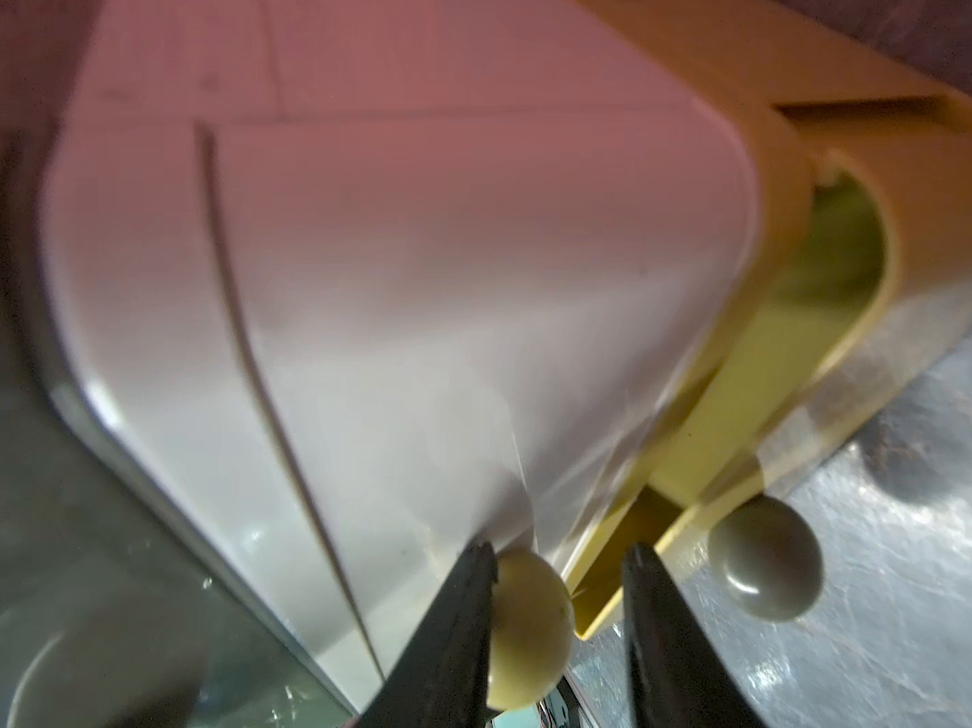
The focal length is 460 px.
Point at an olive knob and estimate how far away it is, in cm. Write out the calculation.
Location: (766, 568)
Edges: (727, 592), (812, 530)
Size in pixels = √((812 - 727)² + (592 - 530)²) = 105 px
Actual size ≈ 2.7 cm
Depth = focal length · actual size / size in pixels = 460 · 2.7 / 105 = 11.8 cm
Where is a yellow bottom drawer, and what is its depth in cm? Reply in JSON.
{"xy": [934, 190], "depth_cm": 6.4}
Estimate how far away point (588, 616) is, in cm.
17.9
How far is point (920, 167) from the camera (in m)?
0.07
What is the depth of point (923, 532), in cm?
12.2
